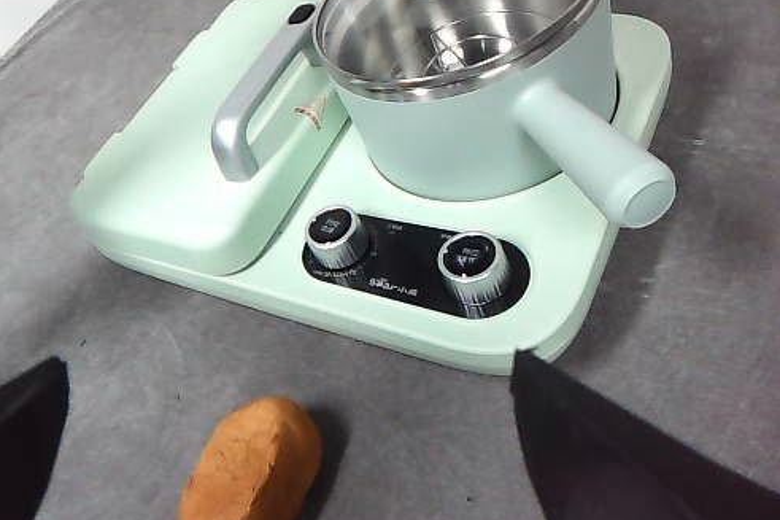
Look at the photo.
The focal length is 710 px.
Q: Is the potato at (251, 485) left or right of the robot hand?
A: Left
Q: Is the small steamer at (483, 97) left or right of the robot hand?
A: Right
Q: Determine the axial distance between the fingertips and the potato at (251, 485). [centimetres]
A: 18.1 centimetres
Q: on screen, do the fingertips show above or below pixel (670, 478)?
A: Above
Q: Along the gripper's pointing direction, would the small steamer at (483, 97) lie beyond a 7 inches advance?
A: Yes
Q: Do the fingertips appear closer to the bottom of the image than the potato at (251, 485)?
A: No
